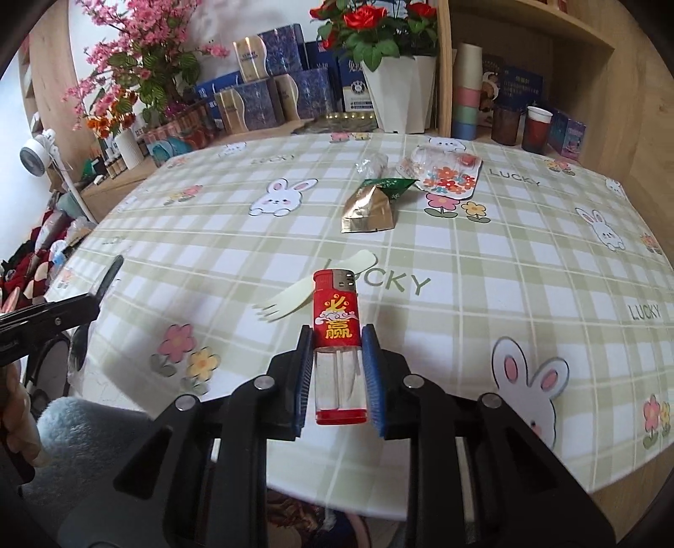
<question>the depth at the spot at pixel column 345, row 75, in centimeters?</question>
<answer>61.8 centimeters</answer>
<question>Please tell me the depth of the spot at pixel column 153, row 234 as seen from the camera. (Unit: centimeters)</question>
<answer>32.3 centimeters</answer>
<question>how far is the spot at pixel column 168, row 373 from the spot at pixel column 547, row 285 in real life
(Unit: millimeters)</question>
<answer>347 millimeters</answer>
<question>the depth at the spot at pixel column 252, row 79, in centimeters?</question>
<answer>62.0 centimeters</answer>
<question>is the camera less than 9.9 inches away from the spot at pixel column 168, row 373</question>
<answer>Yep</answer>
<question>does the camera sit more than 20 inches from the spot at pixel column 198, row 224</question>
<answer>Nope</answer>
